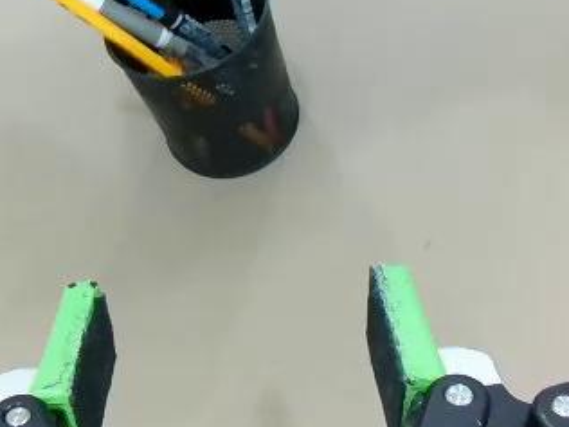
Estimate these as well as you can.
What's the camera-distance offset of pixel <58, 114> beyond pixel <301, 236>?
It's 5.8 cm farther away.

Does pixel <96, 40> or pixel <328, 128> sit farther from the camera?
That's pixel <96, 40>.

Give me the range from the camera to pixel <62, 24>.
I'd estimate 43.6 cm.

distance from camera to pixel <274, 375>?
31.6 cm or so.

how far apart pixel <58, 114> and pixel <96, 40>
Estimated: 6.1 cm.

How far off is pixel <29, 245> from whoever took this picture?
Close to 36.6 cm.

